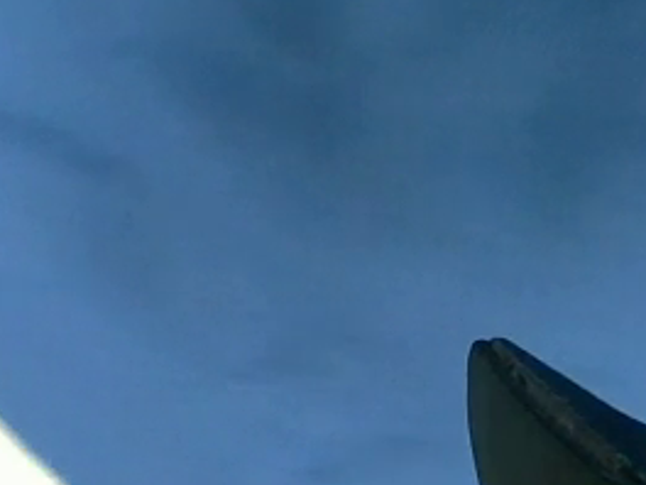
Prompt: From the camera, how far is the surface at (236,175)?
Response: Its depth is about 0.200 meters.

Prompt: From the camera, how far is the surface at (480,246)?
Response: Its depth is about 0.199 meters.

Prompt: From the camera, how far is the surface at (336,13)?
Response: Its depth is about 0.175 meters.

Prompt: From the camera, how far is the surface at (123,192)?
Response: Its depth is about 0.208 meters.

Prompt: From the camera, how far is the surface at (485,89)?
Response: Its depth is about 0.178 meters.

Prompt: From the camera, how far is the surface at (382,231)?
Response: Its depth is about 0.201 meters.

